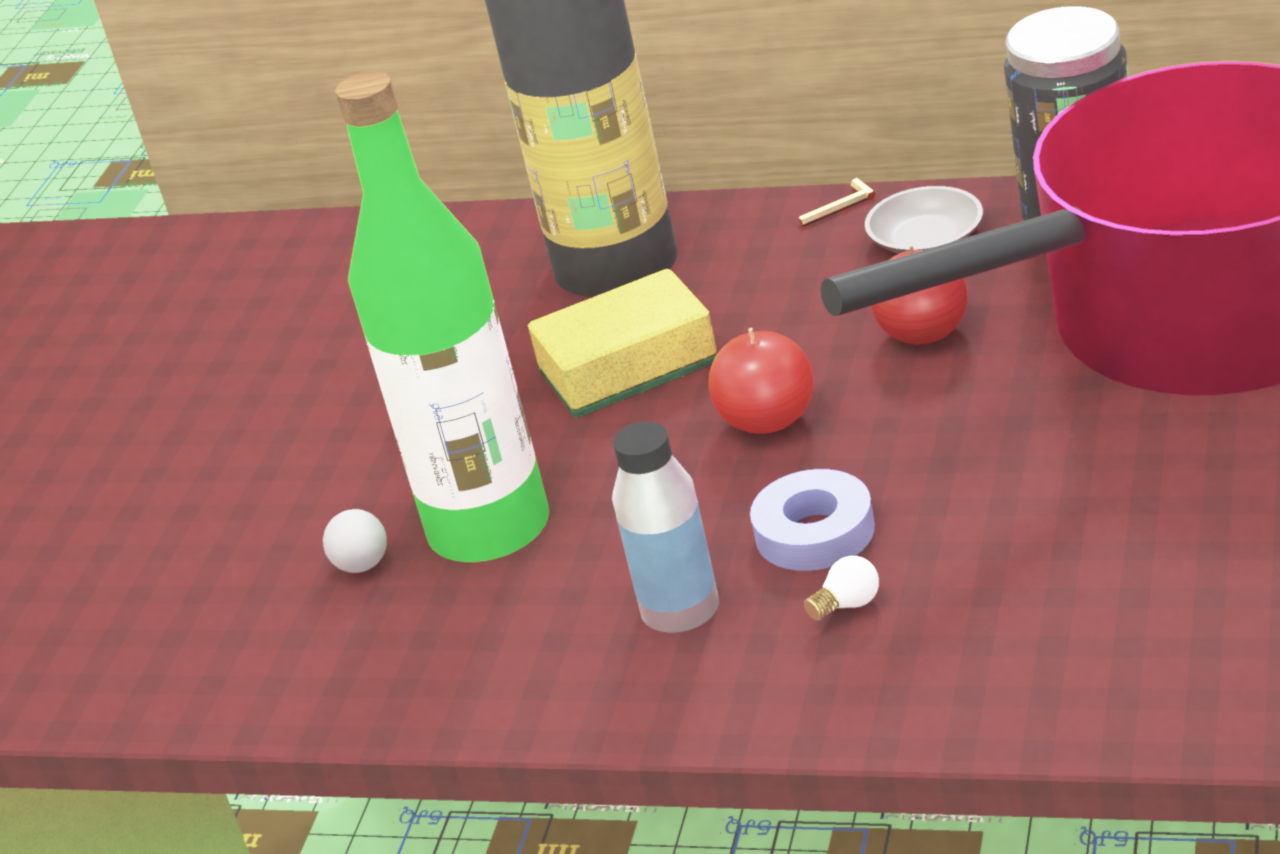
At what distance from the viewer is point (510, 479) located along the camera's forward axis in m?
1.455

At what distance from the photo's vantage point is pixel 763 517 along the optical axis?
4.685 feet

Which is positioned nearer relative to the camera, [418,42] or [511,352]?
[511,352]

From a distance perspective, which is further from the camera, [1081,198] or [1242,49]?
[1242,49]

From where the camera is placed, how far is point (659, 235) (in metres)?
1.684

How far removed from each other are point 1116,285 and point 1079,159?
0.142 meters

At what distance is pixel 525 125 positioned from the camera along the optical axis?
5.351 feet

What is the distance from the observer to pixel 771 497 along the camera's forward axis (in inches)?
56.77

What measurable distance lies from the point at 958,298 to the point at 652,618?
30.9cm

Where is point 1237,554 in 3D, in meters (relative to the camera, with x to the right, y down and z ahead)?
(0.325, 0.069, 1.353)

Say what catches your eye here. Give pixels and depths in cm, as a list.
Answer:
- ball (354, 541): 146.6 cm
- bottle (662, 531): 134.9 cm

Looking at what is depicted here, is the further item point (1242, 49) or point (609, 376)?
point (1242, 49)

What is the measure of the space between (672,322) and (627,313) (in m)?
0.035

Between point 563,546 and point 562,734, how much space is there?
0.539ft

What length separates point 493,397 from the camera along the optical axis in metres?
1.424

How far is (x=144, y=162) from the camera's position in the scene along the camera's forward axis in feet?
13.171

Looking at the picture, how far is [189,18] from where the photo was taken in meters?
2.138

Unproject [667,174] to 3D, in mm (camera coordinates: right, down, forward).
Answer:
(23, -216, 2125)
